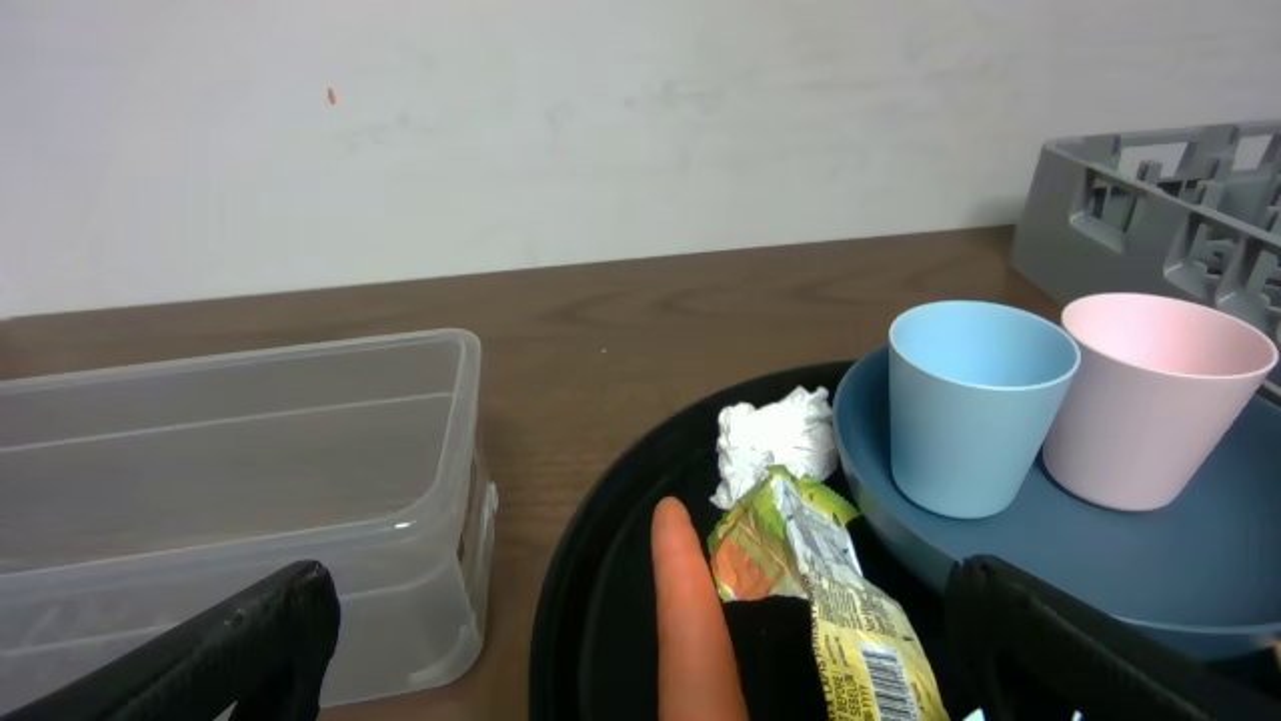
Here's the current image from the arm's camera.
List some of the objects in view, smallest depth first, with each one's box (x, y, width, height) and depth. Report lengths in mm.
orange carrot: [651, 497, 98, 224]; 230 mm
crumpled snack wrapper: [709, 467, 238, 254]; 253 mm
pink cup: [1043, 294, 234, 217]; 256 mm
light blue cup: [889, 300, 192, 219]; 256 mm
black round tray: [528, 360, 445, 361]; 267 mm
blue plate: [835, 348, 446, 313]; 269 mm
clear plastic container: [0, 330, 496, 381]; 336 mm
crumpled white tissue: [711, 387, 126, 124]; 338 mm
gray plastic dish rack: [1013, 120, 268, 224]; 378 mm

